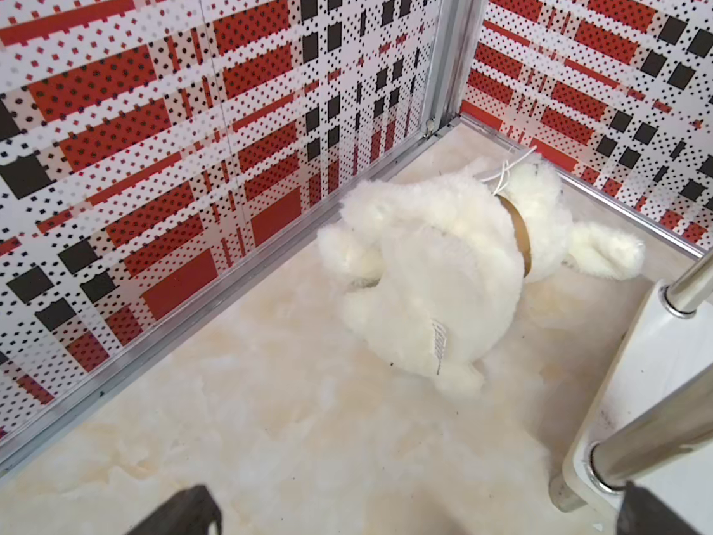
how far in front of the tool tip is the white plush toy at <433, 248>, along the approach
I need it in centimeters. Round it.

19 centimeters

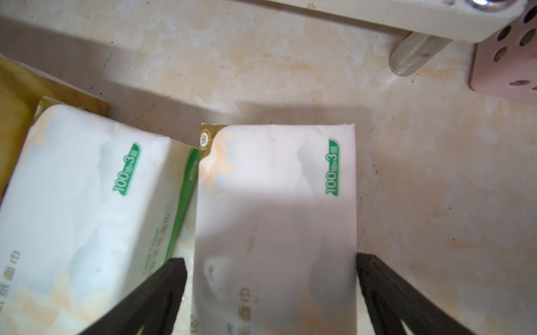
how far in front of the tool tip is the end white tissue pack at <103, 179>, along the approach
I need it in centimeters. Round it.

3 centimeters

